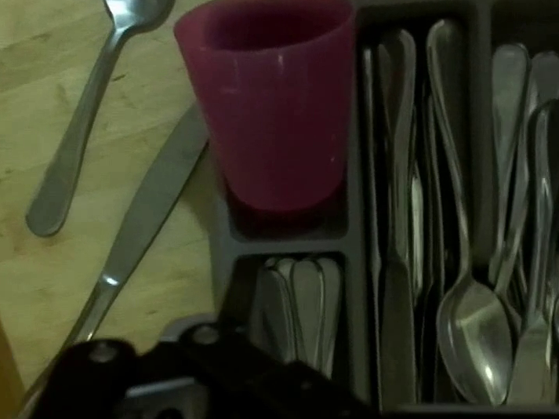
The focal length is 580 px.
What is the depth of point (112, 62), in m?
0.323
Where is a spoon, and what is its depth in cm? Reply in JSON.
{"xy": [145, 2], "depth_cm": 31.0}
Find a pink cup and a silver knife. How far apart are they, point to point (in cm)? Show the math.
Pink cup: pixel (295, 83), depth ≈ 21.7 cm
Silver knife: pixel (176, 159), depth ≈ 32.4 cm
Gap across the image ≈ 7.1 cm
Depth gap = 32.4 − 21.7 = 10.7 cm
Straight-line distance = √(gap across the image² + depth gap²) = √(7.1² + 10.7²) = 12.8 cm
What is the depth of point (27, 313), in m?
0.346
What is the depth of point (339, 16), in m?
0.245
